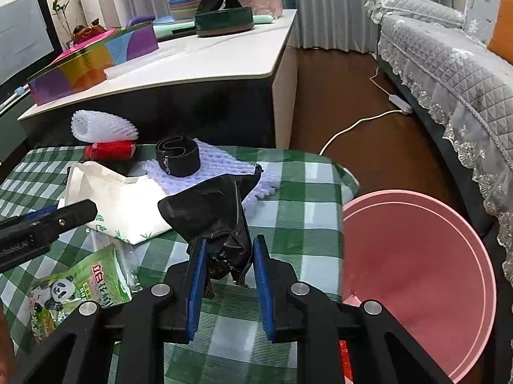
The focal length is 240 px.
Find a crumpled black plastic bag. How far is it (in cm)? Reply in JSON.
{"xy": [210, 211], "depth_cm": 12.9}
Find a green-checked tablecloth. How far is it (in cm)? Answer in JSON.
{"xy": [229, 361], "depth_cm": 13.9}
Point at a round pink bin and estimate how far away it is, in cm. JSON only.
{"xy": [426, 282], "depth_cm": 25.7}
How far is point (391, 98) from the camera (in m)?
0.94
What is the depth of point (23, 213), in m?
0.30
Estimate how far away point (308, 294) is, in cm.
7.4
